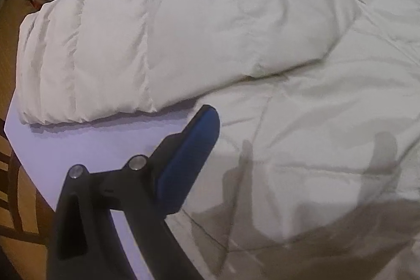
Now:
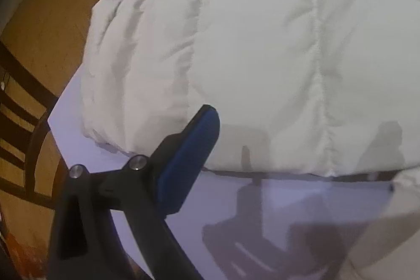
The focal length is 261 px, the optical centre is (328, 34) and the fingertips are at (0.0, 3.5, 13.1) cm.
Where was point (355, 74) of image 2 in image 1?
[164, 26]
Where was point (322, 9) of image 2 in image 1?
out of view
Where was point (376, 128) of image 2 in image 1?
[173, 64]
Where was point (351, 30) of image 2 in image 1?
out of view
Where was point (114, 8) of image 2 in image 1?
[32, 22]
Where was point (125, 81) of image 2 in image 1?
[40, 72]
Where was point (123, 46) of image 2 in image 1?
[37, 47]
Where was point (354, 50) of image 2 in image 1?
[165, 9]
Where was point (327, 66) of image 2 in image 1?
[150, 25]
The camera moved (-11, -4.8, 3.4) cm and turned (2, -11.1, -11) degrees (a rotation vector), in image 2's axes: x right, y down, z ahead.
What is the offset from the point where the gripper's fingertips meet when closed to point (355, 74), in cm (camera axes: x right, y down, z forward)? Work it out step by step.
In image 1: (164, 26)
Lens distortion: too large to triangulate
Depth: about 16.6 cm
Right of the camera = (x - centre x) * depth / focal length = (355 - 328) * 16.6 / 261 = 1.7 cm
Down from the camera = (y - centre y) * depth / focal length = (74 - 34) * 16.6 / 261 = 2.5 cm
From the fingertips = (right, down, depth) - fingertips = (1.7, 2.5, 16.6) - (0.0, 3.5, 13.1) = (1.7, -1.0, 3.5) cm
Between the fingers? no
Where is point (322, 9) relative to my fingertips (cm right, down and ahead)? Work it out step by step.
In image 1: out of view, so can't triangulate
Depth: about 20.2 cm
Right of the camera = (x - centre x) * depth / focal length = (322 - 328) * 20.2 / 261 = -0.5 cm
Down from the camera = (y - centre y) * depth / focal length = (9 - 34) * 20.2 / 261 = -1.9 cm
From the fingertips = (right, down, depth) - fingertips = (-0.5, -1.9, 20.2) - (0.0, 3.5, 13.1) = (-0.5, -5.4, 7.1) cm
Between the fingers? no
